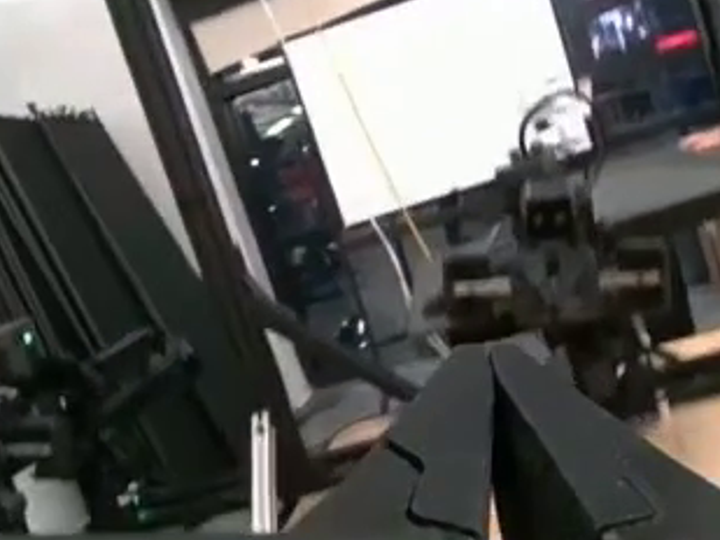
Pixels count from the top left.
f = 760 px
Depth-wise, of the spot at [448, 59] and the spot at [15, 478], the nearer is the spot at [15, 478].
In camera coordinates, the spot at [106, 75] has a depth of 389 centimeters.
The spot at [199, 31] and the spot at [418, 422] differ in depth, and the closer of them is the spot at [418, 422].
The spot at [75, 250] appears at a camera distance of 316 centimeters.
